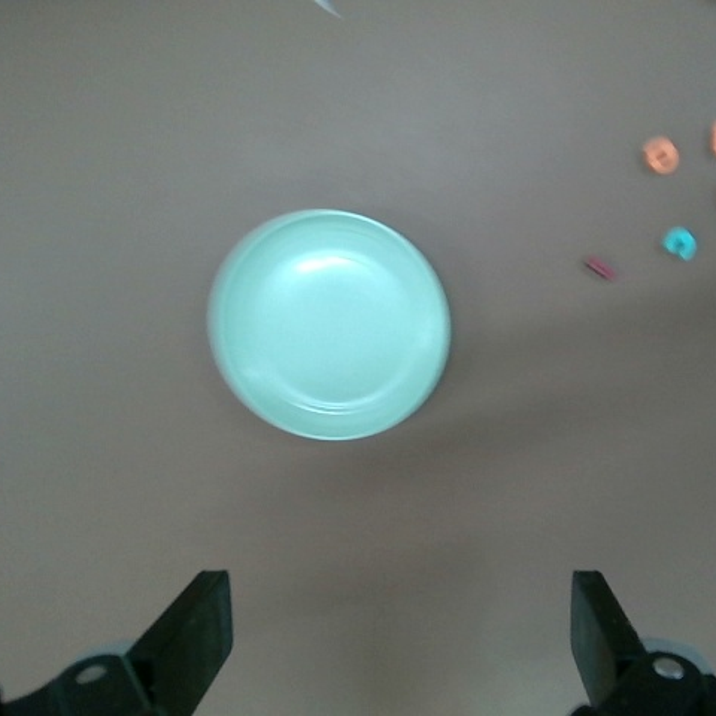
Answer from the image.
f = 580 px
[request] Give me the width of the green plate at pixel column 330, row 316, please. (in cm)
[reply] Approximately 20.8cm.
